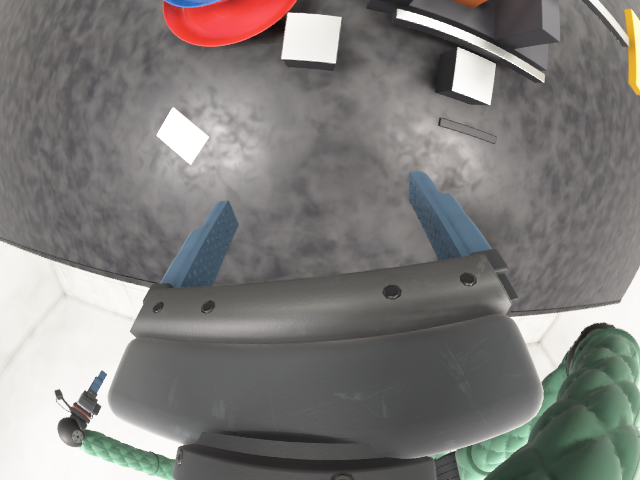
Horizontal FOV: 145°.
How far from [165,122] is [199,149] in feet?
0.275

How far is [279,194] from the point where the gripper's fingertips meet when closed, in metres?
0.272

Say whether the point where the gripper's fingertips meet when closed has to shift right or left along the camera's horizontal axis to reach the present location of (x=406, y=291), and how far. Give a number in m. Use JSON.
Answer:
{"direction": "right", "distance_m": 0.022}

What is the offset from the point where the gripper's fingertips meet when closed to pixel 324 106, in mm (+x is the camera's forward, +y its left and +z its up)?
(191, -8, 174)

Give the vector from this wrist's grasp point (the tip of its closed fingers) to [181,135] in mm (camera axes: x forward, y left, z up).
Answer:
(202, 229, 149)

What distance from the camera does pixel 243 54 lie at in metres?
0.299

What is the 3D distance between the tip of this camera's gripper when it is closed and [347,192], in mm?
266

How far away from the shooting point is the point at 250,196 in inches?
16.20

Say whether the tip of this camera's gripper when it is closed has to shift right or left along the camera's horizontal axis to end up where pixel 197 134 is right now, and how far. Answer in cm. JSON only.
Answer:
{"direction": "left", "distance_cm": 19.8}

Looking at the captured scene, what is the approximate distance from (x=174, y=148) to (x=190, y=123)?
0.053 m

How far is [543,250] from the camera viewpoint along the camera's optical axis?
0.456 meters

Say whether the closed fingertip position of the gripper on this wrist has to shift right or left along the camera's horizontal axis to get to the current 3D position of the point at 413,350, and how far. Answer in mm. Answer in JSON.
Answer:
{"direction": "right", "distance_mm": 20}

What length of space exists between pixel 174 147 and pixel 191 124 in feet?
0.171

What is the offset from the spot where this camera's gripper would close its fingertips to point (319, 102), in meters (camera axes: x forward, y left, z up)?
(0.188, 0.000, 0.180)

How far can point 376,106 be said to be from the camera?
1.114 ft

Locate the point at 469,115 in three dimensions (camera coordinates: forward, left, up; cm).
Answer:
(33.5, -24.9, 20.7)

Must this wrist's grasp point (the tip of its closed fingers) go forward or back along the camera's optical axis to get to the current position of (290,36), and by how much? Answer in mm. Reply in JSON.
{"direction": "forward", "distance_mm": 93}

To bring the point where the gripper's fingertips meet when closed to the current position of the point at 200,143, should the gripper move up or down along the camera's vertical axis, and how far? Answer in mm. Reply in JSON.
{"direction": "up", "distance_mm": 133}

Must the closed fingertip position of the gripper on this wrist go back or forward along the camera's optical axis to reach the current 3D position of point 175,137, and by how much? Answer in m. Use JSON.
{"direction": "forward", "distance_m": 0.203}

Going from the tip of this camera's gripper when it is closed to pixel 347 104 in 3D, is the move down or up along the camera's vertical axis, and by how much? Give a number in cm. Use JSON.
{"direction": "up", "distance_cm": 17.7}
